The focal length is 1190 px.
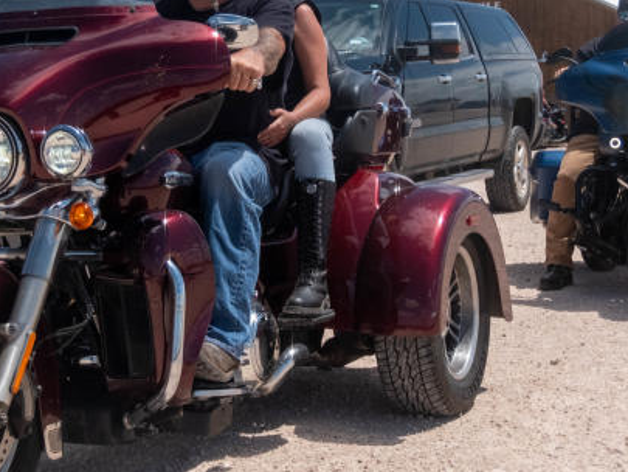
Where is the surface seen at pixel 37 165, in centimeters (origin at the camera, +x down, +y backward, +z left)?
(-19, -325, 76)

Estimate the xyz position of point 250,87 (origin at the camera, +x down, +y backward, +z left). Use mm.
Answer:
(-471, -3756, 202)

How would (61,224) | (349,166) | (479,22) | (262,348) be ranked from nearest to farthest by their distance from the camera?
(61,224) → (262,348) → (349,166) → (479,22)

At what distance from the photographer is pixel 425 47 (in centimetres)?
668

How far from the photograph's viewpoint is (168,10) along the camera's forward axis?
4451 millimetres

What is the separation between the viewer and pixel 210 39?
11.7ft

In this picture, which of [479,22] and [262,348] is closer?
[262,348]

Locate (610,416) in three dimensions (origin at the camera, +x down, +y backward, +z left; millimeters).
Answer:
(705, -4741, -1161)

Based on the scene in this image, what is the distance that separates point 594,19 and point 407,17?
25.4 m

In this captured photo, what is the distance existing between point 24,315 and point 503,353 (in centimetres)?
324

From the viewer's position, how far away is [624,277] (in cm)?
823

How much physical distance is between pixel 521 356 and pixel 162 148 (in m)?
2.77

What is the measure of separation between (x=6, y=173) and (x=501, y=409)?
250 centimetres

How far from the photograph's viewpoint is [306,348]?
178 inches

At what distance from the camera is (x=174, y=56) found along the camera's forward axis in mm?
3508

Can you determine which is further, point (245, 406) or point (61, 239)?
point (245, 406)

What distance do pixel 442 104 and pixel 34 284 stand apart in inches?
287

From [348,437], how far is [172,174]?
147 centimetres

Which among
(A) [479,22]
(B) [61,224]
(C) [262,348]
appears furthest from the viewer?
(A) [479,22]

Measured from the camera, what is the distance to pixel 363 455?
435 centimetres

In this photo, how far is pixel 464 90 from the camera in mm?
10557

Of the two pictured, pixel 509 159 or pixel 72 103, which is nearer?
pixel 72 103

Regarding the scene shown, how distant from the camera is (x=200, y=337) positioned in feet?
11.8
